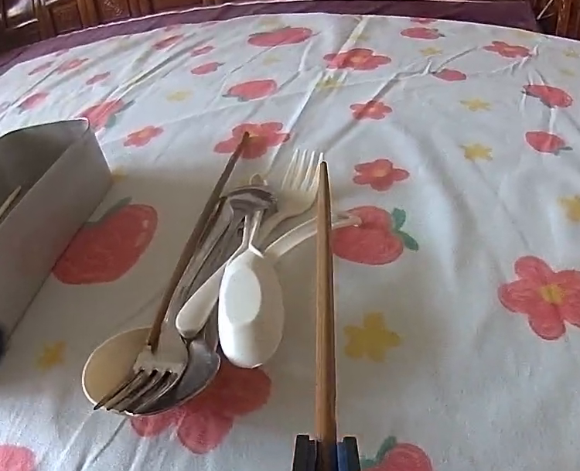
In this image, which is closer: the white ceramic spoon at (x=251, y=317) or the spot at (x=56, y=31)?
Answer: The white ceramic spoon at (x=251, y=317)
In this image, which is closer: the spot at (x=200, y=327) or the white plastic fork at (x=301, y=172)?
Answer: The spot at (x=200, y=327)
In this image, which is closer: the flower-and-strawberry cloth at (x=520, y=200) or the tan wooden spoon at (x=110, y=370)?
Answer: The tan wooden spoon
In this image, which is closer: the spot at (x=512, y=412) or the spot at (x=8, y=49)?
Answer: The spot at (x=512, y=412)
